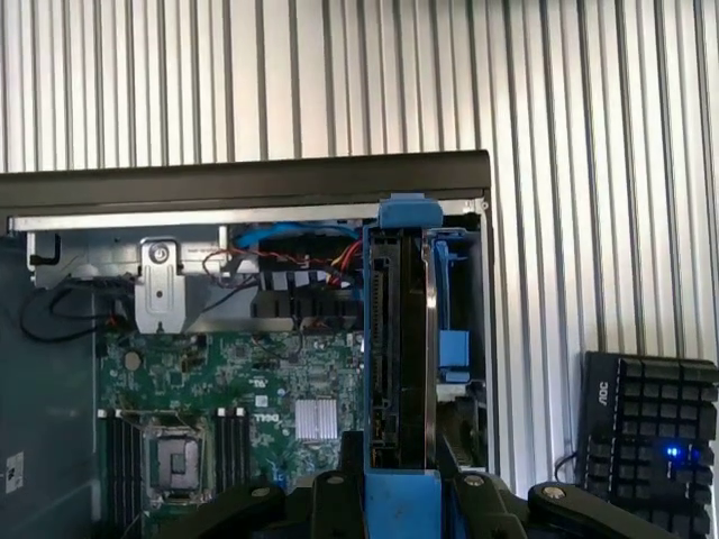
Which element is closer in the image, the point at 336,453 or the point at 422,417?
the point at 422,417

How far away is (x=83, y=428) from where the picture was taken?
1.552 feet

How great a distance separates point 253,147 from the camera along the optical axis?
20.00 inches

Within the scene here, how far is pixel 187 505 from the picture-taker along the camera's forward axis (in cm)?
48.4

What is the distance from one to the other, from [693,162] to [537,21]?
0.23 metres

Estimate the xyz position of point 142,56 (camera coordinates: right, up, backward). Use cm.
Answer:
(-25.4, 25.6, -51.3)

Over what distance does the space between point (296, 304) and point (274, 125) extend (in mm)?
229

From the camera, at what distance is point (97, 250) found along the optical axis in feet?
1.36

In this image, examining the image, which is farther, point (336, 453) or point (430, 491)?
point (336, 453)

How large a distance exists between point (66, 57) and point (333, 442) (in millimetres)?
544

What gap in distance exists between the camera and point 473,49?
1.645 feet

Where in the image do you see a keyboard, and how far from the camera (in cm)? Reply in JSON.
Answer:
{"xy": [652, 432], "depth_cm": 43.9}

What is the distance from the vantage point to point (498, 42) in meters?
0.50

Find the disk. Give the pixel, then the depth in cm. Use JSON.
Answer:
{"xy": [399, 336], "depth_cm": 11.9}

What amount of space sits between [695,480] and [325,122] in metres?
0.54

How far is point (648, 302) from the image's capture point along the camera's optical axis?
1.579 feet

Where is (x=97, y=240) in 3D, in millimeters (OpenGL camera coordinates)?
(-246, 32, -412)

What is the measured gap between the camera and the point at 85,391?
1.565 ft

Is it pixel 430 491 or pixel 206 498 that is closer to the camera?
pixel 430 491
